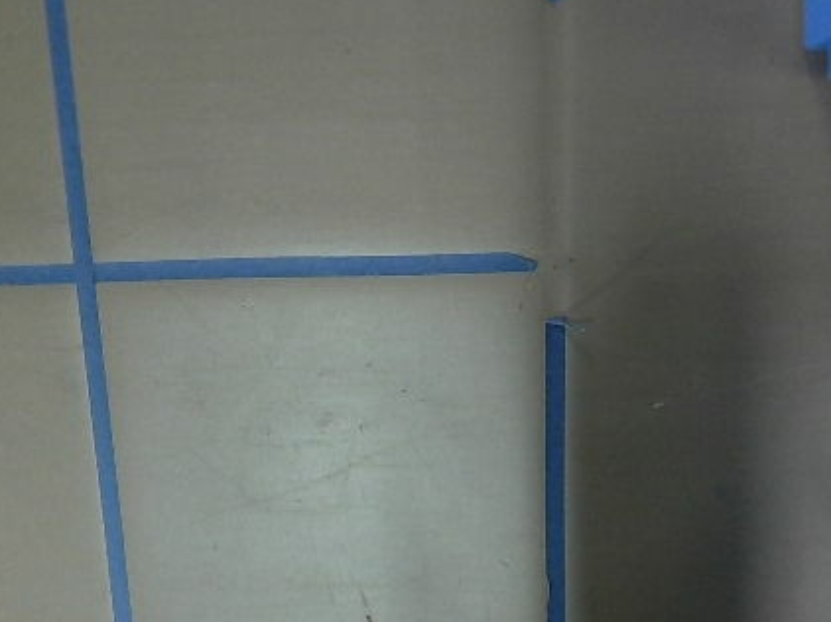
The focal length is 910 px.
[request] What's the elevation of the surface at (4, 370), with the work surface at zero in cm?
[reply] 0.0 cm.
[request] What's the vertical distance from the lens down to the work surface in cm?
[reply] 46.3 cm.
